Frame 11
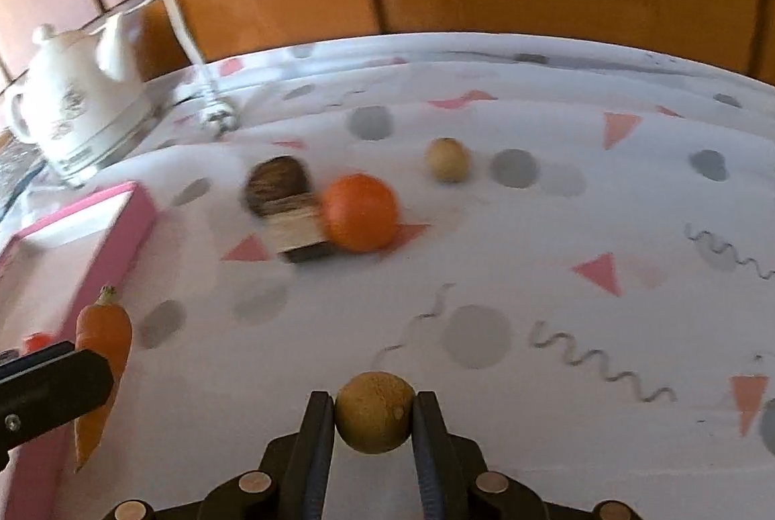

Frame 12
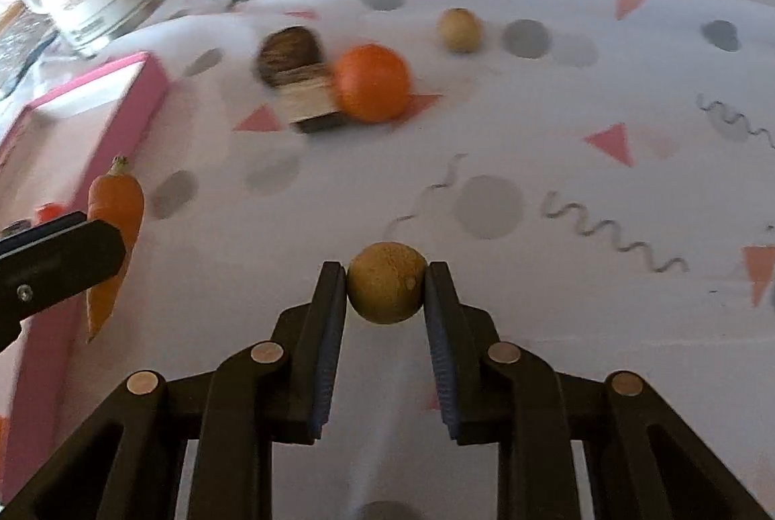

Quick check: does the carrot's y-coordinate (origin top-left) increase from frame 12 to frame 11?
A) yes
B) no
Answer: A) yes
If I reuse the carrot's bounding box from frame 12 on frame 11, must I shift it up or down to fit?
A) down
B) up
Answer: A) down
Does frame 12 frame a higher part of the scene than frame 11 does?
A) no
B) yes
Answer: A) no
